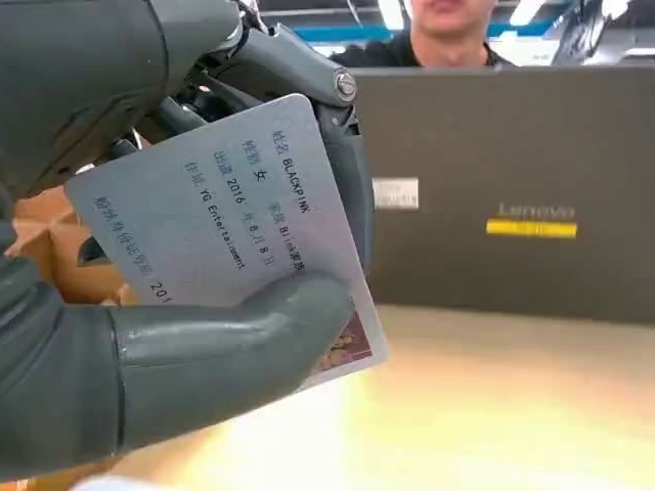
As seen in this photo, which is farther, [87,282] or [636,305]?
[636,305]

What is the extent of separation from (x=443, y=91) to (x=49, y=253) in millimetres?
300

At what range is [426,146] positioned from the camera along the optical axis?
1.185 feet

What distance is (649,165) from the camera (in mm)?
337

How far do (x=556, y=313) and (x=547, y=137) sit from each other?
192 millimetres

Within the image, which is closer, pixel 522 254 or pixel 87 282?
pixel 87 282

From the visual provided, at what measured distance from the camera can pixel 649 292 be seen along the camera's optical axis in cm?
40.2

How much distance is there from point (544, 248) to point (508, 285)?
0.176ft

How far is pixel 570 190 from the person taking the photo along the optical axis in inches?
14.22

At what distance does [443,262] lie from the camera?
428 millimetres

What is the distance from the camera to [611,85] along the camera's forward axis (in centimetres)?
30.6

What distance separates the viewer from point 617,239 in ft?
1.244

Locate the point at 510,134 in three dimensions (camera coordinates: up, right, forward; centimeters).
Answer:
(8.6, 14.2, 34.2)

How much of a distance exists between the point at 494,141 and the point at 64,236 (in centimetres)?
31.8

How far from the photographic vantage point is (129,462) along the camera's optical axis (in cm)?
23.1

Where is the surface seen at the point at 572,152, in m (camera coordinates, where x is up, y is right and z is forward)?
(0.072, 0.191, 0.342)

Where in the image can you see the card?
(227, 230)
